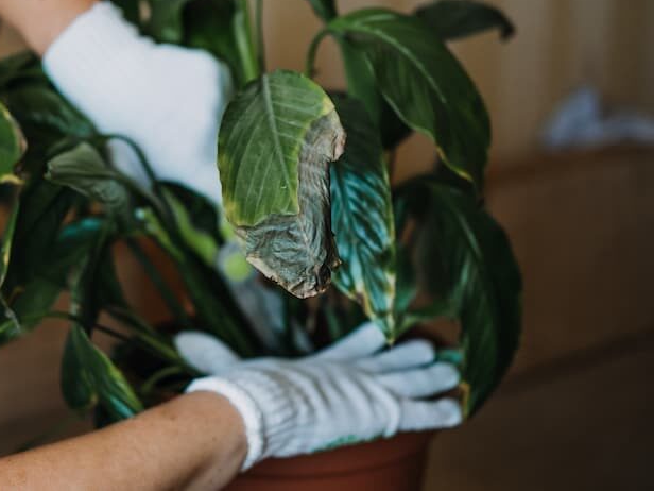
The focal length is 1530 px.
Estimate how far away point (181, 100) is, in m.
1.106
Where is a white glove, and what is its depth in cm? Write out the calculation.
Pixel: (326, 392)
Edges: (186, 390), (458, 403)
Size in the image = sqrt((458 - 186)^2 + (403 - 390)^2) = 272 px
Actual size: about 19.1 cm
Distance from the camera = focal length * actual size / size in the image = 1530 * 19.1 / 272 = 107.4 cm
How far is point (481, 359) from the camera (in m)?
1.083
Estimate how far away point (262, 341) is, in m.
1.236
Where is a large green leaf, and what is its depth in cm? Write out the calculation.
Pixel: (364, 218)
Edges: (354, 101), (390, 337)
Size in the image = sqrt((390 - 354)^2 + (337 - 101)^2) = 239 px
Actual size: about 15.9 cm
Distance from the camera = focal length * actual size / size in the image = 1530 * 15.9 / 239 = 101.8 cm
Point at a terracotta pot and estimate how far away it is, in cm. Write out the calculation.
Pixel: (345, 468)
Edges: (226, 487), (426, 457)
Size in the image = sqrt((426 - 226)^2 + (487 - 457)^2) = 202 px
Actual size: about 14.3 cm
Distance from the camera = focal length * actual size / size in the image = 1530 * 14.3 / 202 = 108.3 cm
